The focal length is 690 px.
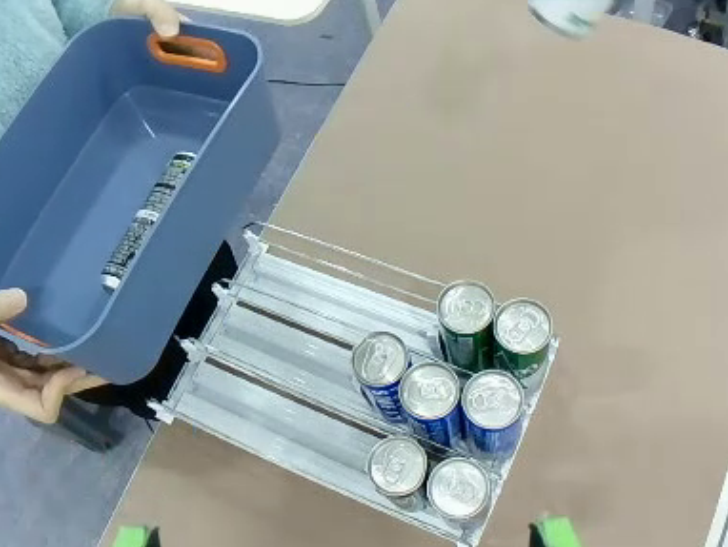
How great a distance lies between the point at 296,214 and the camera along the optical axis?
2.756ft

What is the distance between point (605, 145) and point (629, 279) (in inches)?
7.30

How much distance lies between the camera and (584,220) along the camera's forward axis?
77.3 cm

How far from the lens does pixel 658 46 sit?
2.881 ft

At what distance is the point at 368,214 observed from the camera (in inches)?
32.36

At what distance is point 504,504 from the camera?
0.646m

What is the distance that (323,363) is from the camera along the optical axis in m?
0.740

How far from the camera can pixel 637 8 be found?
178.0 cm

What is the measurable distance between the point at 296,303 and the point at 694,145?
53.7 centimetres

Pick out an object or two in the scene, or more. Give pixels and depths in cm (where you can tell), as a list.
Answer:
- dispenser (288,364): 74.5 cm
- dark can (145,216)
- bin (60,239): 59.8 cm

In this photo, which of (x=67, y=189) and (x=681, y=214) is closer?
(x=67, y=189)

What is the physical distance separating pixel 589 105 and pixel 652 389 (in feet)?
1.254

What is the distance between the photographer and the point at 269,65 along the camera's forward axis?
2.288 m

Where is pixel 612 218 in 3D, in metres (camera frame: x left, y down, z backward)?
(-0.291, -0.067, -0.768)

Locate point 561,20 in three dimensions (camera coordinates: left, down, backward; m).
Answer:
(-0.139, -0.180, -0.450)

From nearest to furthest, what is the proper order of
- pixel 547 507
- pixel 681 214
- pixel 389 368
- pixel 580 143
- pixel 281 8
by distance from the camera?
pixel 389 368
pixel 547 507
pixel 681 214
pixel 580 143
pixel 281 8

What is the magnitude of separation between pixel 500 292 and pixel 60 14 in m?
0.578

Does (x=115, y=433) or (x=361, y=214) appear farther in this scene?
(x=115, y=433)
